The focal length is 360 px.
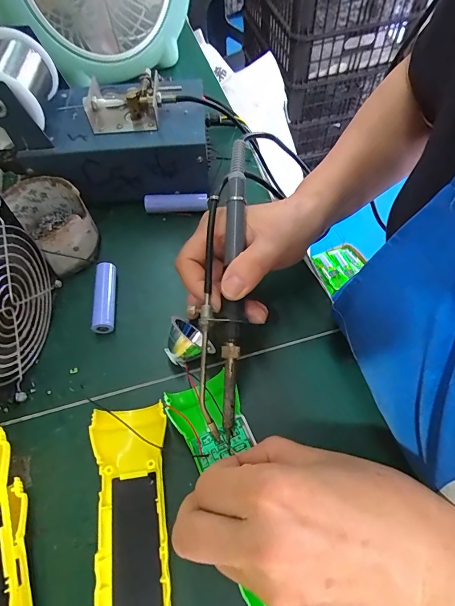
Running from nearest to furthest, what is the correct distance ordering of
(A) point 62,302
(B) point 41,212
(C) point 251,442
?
(C) point 251,442
(A) point 62,302
(B) point 41,212

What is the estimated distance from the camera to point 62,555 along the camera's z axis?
233 mm

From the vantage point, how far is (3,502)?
8.53 inches

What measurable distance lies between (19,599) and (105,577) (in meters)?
0.046

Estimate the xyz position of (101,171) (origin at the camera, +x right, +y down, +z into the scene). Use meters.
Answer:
(-0.123, -0.129, 0.346)

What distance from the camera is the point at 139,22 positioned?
53.2 cm

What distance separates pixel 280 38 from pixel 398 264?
1.226m

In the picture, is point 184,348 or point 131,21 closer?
point 184,348

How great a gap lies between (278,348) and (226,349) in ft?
0.255

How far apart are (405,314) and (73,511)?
0.819 ft

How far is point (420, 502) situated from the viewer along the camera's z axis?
164 millimetres

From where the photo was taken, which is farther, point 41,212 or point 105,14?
point 105,14

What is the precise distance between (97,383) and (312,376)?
0.572 feet

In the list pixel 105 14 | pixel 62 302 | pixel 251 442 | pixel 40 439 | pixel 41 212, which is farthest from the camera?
pixel 105 14

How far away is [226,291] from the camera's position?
23.4 centimetres

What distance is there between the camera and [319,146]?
1.295 m

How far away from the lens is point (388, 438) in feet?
0.859

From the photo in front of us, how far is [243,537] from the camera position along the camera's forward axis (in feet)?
0.518

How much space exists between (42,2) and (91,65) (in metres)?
0.110

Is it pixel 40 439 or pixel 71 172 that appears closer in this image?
pixel 40 439

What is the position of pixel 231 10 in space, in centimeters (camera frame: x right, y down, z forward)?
(2.3, -178.4, 216.4)

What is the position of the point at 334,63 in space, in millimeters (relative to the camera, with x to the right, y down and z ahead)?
(324, -726, 1082)

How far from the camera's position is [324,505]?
0.157 metres
